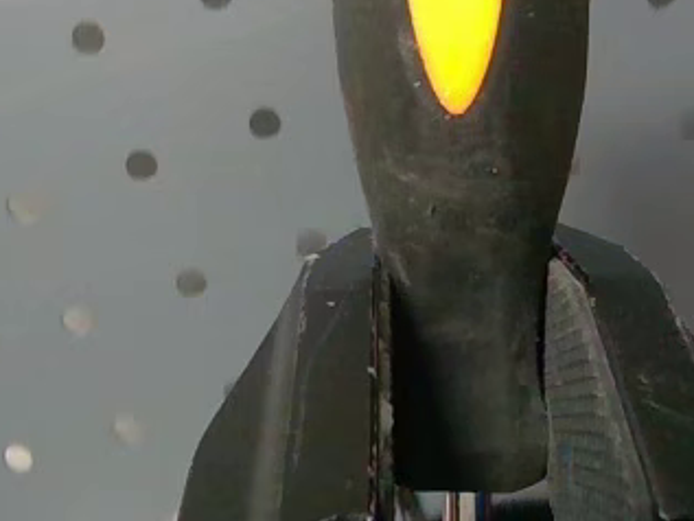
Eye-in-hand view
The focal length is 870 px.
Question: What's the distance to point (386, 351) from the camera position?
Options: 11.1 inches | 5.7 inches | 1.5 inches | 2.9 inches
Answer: 2.9 inches

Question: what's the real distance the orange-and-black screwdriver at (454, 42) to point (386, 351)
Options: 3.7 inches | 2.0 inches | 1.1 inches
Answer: 1.1 inches

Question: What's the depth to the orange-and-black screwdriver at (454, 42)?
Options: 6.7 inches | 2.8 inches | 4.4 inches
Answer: 2.8 inches

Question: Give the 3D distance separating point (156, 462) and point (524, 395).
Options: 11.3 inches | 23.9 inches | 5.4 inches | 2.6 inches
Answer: 5.4 inches

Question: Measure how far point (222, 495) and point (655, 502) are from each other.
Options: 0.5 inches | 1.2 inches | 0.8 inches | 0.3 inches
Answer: 1.2 inches

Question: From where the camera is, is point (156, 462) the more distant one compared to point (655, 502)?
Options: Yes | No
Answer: Yes

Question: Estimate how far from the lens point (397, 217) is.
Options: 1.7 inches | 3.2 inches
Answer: 3.2 inches

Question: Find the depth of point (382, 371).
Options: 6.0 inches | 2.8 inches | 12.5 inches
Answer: 2.8 inches

